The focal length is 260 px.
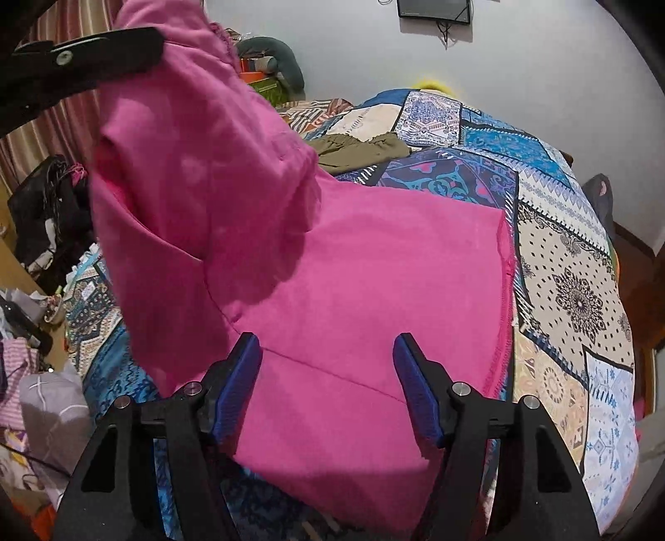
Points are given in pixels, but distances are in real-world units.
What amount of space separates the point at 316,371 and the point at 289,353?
1.6 cm

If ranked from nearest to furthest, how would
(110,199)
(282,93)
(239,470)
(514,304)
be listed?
(110,199)
(239,470)
(514,304)
(282,93)

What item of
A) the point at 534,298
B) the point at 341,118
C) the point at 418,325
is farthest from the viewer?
the point at 341,118

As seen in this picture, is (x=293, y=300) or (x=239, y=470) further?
(x=293, y=300)

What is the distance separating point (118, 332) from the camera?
0.143 meters

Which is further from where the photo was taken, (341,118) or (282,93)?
(282,93)

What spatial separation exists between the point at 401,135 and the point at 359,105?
0.292 meters

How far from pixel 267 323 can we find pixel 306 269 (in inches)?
1.82

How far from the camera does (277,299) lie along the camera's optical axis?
0.472 feet

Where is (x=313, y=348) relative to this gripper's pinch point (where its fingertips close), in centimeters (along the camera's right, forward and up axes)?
(-0.7, -0.7, 0.1)

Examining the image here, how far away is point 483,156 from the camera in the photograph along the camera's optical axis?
329 mm

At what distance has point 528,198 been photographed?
0.290 m

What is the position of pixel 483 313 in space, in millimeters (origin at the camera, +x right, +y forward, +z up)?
(95, 132, -23)

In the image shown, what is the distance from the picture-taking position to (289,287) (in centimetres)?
15.1

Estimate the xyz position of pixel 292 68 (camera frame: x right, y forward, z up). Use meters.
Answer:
(-0.217, 1.292, 1.373)

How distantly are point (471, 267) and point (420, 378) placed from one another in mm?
113

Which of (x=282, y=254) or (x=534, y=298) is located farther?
(x=534, y=298)

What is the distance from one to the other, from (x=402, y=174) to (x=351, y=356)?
283mm

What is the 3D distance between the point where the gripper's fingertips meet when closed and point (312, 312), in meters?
0.020

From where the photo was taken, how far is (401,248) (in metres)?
0.174

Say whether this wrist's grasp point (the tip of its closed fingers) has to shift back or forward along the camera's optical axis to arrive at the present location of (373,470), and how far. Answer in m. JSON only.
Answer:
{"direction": "back", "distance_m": 0.051}

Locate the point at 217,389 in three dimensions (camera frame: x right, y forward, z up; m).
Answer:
(-0.035, 0.074, -0.037)

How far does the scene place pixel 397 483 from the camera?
0.241 feet

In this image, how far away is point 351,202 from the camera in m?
0.216

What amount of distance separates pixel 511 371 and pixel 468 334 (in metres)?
0.040

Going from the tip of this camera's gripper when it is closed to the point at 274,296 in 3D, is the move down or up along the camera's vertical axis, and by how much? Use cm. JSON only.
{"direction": "up", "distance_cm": 2.5}

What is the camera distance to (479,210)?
0.211 metres
